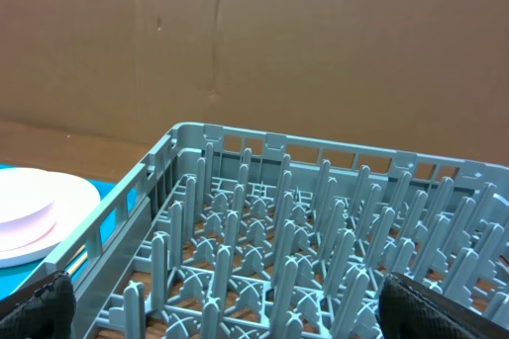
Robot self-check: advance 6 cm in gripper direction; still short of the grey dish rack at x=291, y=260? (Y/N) Y
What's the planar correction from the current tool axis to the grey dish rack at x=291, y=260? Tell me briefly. Go 4.8 cm right and 8.9 cm down.
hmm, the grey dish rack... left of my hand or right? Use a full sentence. The side of the gripper that the grey dish rack is on is the right.
